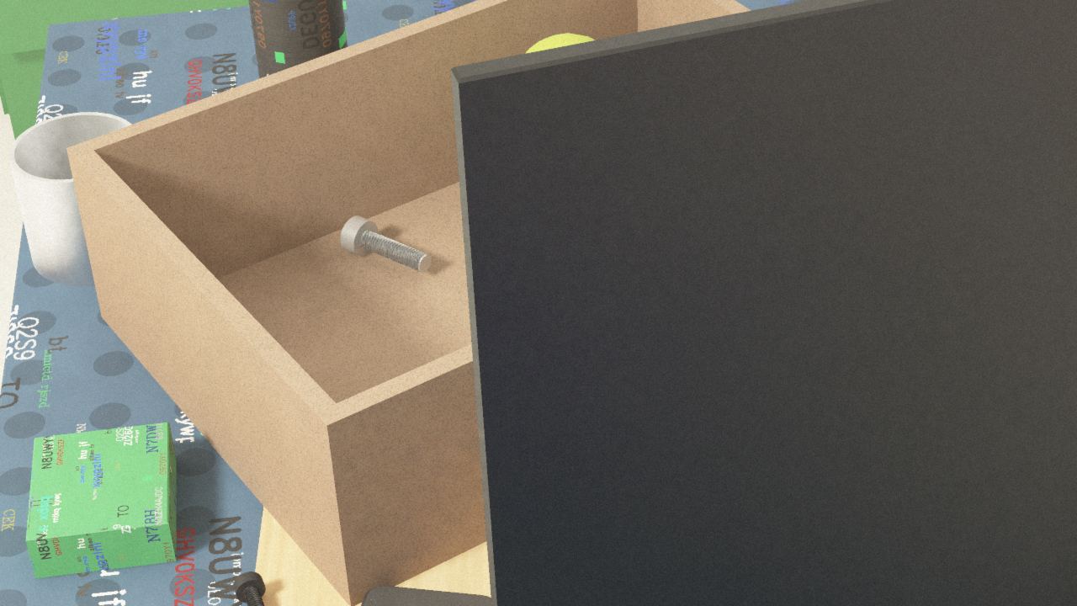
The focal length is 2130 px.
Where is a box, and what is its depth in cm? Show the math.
Pixel: (103, 500)
Opposite edges: (29, 508), (176, 491)
Size in the image = √((176 − 29)² + (508 − 491)²) = 148 px
Real size ≈ 7.5 cm
Distance from the camera = focal length × real size / size in the image = 2130 × 7.5 / 148 = 107.9 cm
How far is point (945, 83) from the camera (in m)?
0.608
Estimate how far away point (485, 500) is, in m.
0.656
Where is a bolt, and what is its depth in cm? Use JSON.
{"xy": [368, 240], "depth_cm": 129.4}
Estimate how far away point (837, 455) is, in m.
0.682
